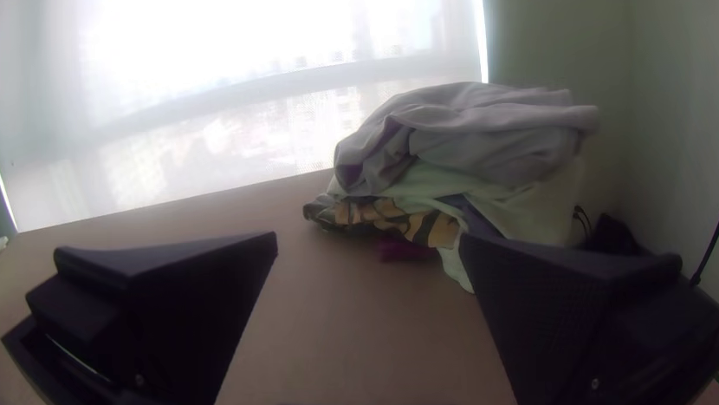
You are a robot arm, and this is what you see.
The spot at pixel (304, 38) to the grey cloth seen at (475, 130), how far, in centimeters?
About 61.1 cm.

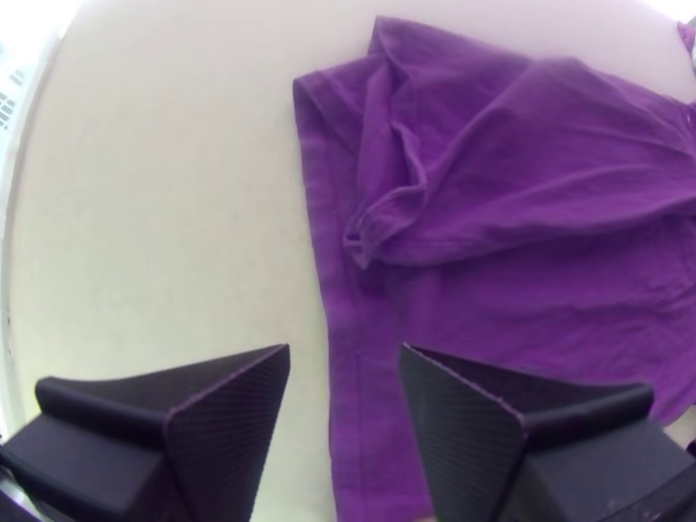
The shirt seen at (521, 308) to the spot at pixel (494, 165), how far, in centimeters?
About 8.6 cm.

